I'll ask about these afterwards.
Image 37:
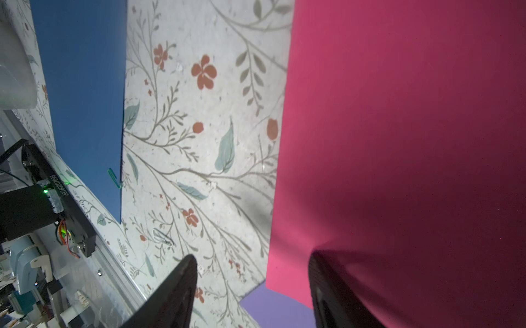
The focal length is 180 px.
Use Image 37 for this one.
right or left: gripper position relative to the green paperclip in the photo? Right.
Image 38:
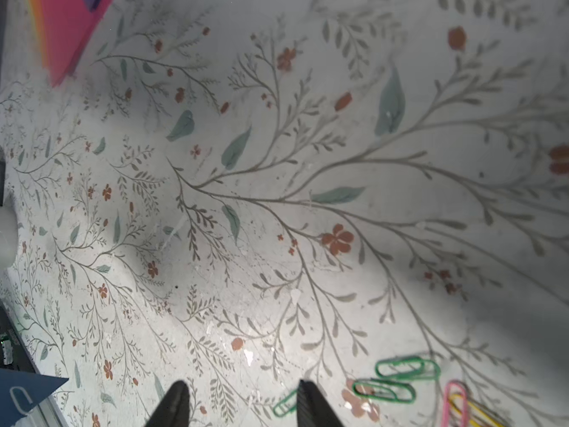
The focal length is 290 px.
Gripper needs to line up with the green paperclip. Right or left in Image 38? Right.
